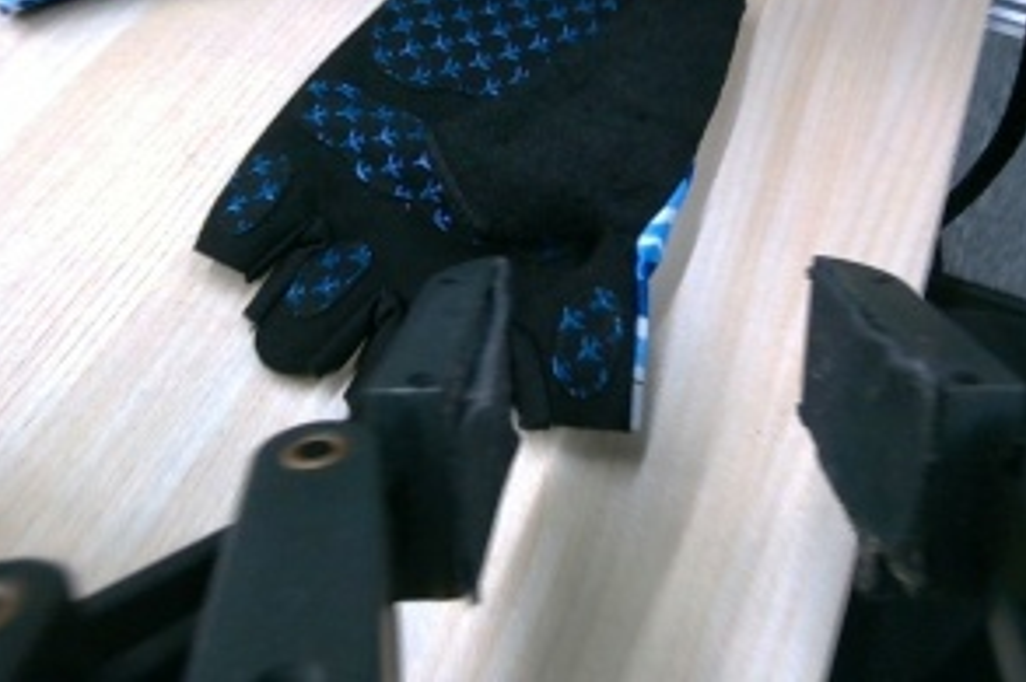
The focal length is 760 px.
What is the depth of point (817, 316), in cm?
9.5
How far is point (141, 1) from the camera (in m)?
0.184
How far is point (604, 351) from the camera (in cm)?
12.8
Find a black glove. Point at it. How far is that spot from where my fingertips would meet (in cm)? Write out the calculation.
Where the fingertips would meet: at (663, 313), depth ≈ 11.4 cm
Black glove: at (488, 131), depth ≈ 15.3 cm
Ahead = object depth - fingertip depth = 15.3 - 11.4 = 3.9 cm
Right of the fingertips ≈ -3.2 cm
Down from the fingertips ≈ -3.4 cm
Total distance = sqrt(ahead^2 + right^2 + down^2) = sqrt(3.9^2 + (-3.2)^2 + (-3.4)^2) = 6.1 cm
